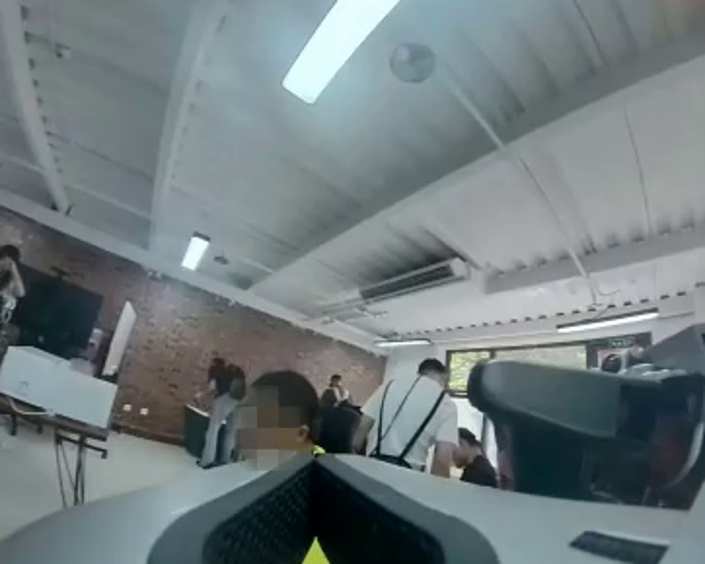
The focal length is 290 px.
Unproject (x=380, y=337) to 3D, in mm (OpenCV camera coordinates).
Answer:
(615, 1185, 6255)

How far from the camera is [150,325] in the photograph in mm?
3788

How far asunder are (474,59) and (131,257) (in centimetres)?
479.2

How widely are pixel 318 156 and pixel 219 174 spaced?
101.3cm

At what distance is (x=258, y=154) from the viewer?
2.262m

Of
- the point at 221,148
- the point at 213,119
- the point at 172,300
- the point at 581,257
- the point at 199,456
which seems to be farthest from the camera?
the point at 172,300

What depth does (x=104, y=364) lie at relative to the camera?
2387 millimetres

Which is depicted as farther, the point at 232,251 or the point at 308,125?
the point at 232,251

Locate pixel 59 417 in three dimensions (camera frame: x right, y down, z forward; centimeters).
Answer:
(-146.5, 67.2, 97.9)

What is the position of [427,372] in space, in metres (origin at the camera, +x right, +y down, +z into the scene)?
(0.433, 0.511, 1.626)

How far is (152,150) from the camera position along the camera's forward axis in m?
2.263

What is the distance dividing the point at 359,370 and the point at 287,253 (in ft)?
11.015

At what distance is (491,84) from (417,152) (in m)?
0.694

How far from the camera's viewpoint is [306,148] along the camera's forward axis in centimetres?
216.3

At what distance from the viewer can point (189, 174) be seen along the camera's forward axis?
99.99 inches

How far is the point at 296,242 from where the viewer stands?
3482 millimetres

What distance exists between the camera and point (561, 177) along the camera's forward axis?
195.8 centimetres

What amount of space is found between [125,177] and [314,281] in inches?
113.30

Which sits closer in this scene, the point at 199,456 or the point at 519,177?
the point at 519,177

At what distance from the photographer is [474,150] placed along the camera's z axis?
184.4cm

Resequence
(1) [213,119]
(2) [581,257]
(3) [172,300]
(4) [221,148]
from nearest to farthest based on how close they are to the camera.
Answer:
(1) [213,119] → (4) [221,148] → (2) [581,257] → (3) [172,300]

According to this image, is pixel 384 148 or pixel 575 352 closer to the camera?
pixel 384 148

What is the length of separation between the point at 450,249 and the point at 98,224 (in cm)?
489.1
